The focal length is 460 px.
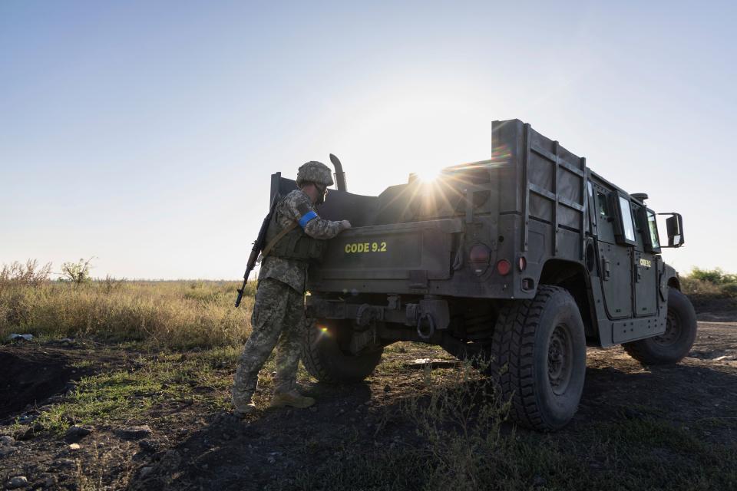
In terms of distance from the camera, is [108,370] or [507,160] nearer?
[507,160]

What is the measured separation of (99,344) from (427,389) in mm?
5222

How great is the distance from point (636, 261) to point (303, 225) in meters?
4.02

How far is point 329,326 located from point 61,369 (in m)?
3.19

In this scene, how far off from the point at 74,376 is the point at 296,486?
365 cm

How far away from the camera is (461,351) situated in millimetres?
3848

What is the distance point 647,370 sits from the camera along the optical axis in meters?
5.90

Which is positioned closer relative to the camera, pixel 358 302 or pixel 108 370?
pixel 358 302

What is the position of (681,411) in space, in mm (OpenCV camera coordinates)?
(2779, 1477, 4102)

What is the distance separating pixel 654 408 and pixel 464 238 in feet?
7.88

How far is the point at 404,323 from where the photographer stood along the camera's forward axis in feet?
11.7

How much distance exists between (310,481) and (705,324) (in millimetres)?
13063

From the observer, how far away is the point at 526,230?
332 cm

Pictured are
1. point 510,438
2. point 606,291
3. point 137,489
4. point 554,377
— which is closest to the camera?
point 137,489

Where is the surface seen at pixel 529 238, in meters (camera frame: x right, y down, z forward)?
(1.19, -0.05, 3.41)

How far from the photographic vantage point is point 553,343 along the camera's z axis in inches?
147

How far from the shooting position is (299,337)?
4.34 m

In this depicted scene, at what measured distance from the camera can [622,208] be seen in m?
5.32

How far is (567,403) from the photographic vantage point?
3.60 metres

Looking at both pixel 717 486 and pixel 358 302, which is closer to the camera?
pixel 717 486

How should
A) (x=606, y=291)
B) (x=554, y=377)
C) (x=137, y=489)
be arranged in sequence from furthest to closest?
1. (x=606, y=291)
2. (x=554, y=377)
3. (x=137, y=489)

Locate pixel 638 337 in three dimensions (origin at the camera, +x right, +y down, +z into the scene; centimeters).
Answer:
(300, 103, 513)

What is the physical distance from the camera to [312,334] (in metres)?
4.52
